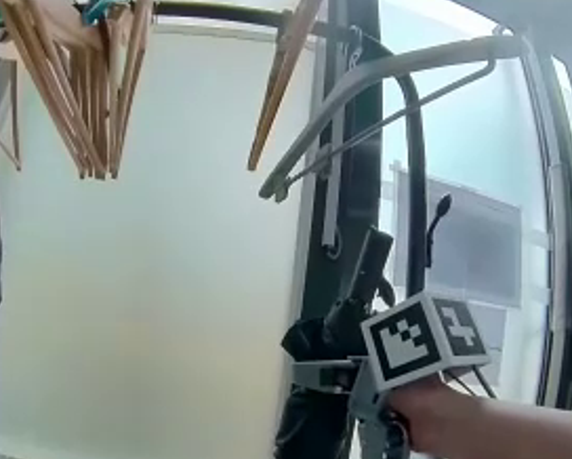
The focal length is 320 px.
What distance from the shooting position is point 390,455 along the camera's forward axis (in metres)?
0.229

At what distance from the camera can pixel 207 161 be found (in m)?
0.722

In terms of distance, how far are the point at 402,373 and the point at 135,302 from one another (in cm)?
56.2

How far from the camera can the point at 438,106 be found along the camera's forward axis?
0.883 metres

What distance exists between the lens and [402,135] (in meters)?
0.829

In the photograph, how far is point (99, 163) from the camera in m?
0.508

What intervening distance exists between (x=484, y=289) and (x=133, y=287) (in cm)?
84.7

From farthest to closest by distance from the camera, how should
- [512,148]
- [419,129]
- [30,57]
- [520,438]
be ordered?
[512,148], [419,129], [30,57], [520,438]

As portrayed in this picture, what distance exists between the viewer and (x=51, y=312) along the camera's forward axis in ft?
1.867

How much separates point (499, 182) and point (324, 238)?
0.598 meters

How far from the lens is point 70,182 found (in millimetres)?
658

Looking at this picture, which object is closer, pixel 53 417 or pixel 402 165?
pixel 53 417

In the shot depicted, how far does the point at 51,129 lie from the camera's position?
0.687 metres

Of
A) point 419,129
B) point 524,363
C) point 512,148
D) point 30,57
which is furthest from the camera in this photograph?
point 512,148

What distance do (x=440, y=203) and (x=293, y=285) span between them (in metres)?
0.340

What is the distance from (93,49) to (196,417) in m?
0.664

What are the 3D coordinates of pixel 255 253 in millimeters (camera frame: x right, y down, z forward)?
(-64, 50, 676)

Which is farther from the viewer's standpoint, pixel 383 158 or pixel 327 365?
pixel 383 158

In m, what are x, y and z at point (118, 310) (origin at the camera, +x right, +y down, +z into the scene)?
(-0.352, 0.157, 0.596)

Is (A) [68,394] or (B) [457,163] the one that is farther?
(B) [457,163]

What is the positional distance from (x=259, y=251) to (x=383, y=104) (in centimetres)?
51.6

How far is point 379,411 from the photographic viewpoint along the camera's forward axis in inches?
8.98

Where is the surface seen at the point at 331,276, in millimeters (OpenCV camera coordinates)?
(91, 92, 633)
